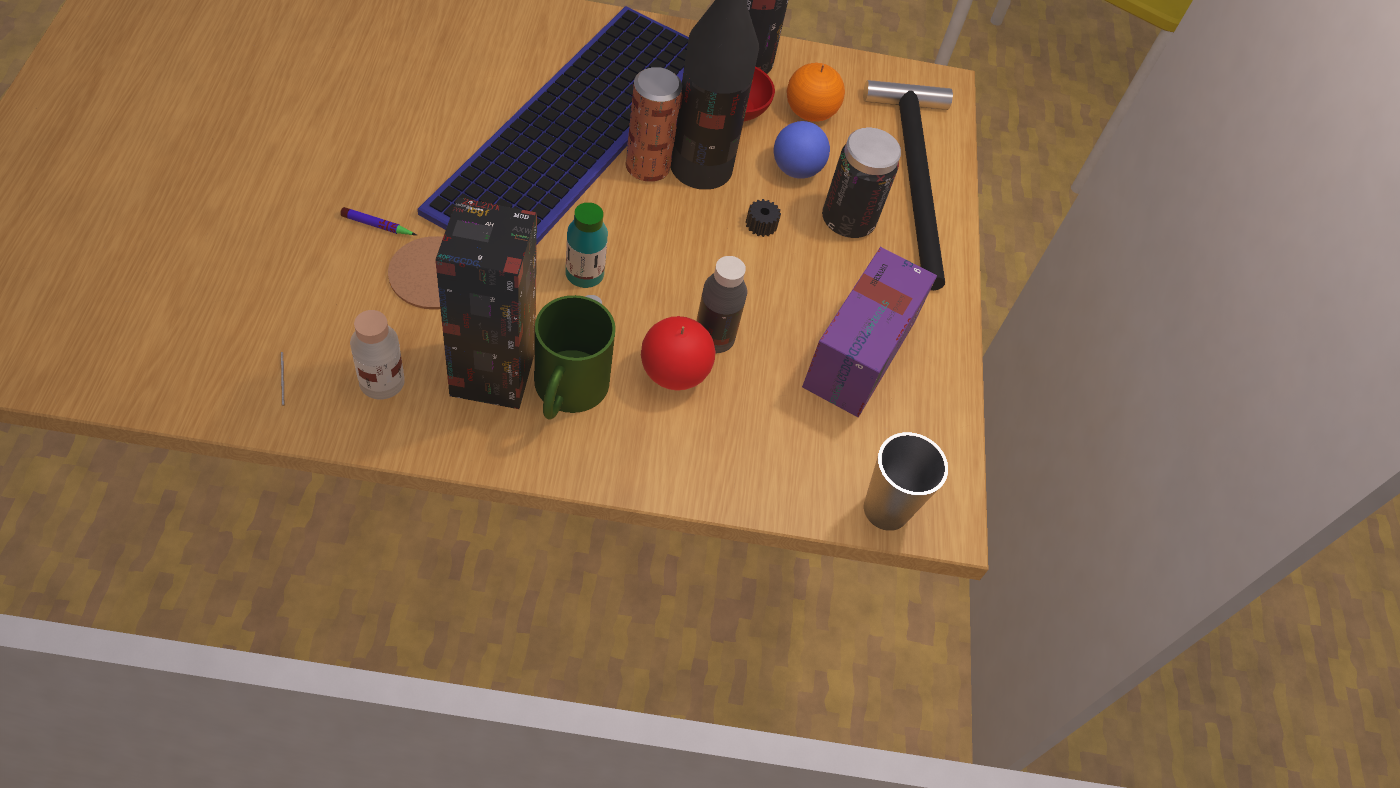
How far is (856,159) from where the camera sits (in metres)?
1.242

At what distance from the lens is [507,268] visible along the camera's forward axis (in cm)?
97.8

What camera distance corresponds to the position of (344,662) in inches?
67.71

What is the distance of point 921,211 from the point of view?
1346 mm

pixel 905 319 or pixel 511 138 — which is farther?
pixel 511 138

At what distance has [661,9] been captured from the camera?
102.89 inches

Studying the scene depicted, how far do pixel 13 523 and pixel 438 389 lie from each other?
3.364 feet

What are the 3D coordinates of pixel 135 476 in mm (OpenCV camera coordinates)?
(-906, 132, 1838)

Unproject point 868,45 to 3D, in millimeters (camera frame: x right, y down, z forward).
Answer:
(388, -802, 2637)

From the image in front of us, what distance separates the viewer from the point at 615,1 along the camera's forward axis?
260.8cm

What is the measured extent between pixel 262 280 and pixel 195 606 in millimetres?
757

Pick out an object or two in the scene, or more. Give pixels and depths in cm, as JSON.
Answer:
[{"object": "mug", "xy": [573, 338], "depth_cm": 118.2}, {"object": "bottle", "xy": [586, 246], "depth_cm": 119.4}]

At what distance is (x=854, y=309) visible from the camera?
1.172 meters

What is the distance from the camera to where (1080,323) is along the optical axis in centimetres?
161.5

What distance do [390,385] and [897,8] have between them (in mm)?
1991

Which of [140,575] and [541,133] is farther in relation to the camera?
[140,575]

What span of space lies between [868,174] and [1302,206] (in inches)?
16.76

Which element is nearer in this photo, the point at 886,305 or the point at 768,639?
the point at 886,305
